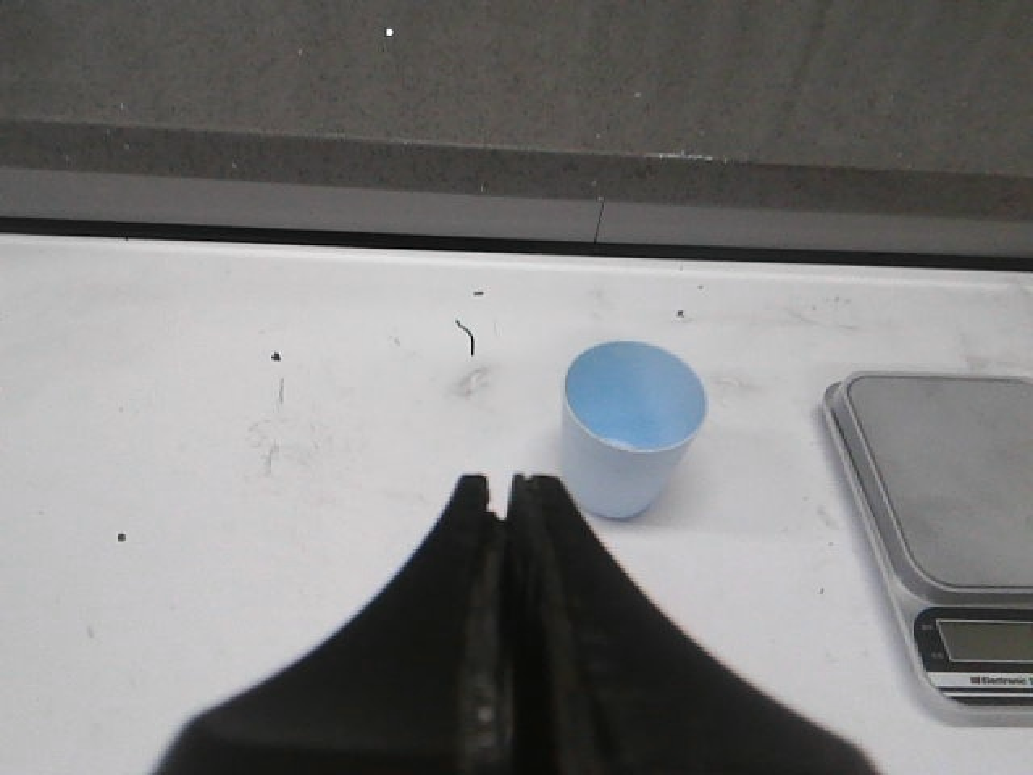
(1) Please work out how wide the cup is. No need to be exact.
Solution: About 0.07 meters.
